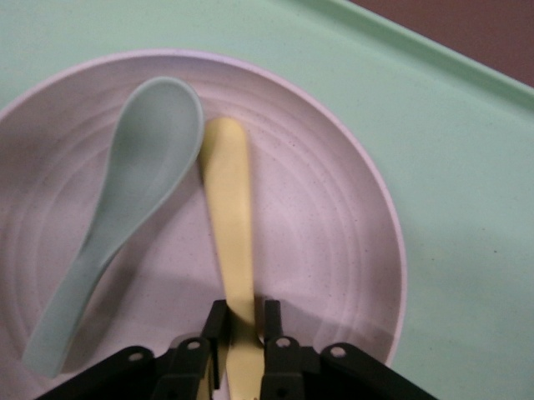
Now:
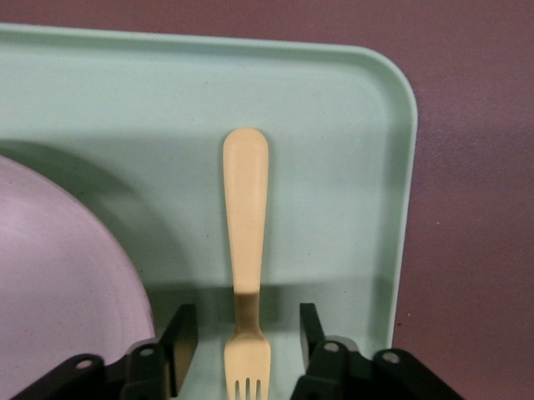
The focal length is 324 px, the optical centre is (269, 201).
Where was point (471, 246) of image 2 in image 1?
out of view
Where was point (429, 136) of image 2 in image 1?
out of view
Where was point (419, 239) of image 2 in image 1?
out of view
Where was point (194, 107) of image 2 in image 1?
[473, 140]
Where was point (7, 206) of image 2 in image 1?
[276, 164]
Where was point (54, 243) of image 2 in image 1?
[300, 215]
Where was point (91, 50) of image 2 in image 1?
[408, 59]
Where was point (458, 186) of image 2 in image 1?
out of view
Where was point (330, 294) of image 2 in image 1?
[521, 357]
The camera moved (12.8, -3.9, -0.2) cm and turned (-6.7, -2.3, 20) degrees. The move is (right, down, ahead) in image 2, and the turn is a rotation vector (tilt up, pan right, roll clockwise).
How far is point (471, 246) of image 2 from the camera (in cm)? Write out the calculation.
Match in image 1: out of view, so can't triangulate
Estimated depth ~ 17.9 cm
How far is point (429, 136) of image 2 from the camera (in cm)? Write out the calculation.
Match in image 1: out of view, so can't triangulate
Estimated depth ~ 16.9 cm
